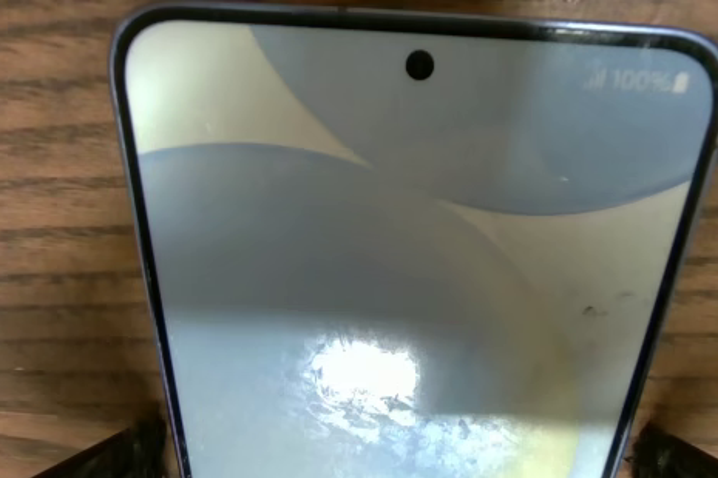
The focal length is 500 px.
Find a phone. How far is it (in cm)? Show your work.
Pixel: (419, 176)
Edges: (145, 278), (672, 285)
Span in the image = √((672 − 145)² + (285 − 278)²) = 527 px
Actual span ≈ 7.6 cm
Distance = focal length × actual span / span in the image = 500 × 7.6 / 527 = 7.2 cm
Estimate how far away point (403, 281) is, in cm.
7.2
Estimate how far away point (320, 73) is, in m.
0.06
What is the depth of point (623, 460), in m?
0.10
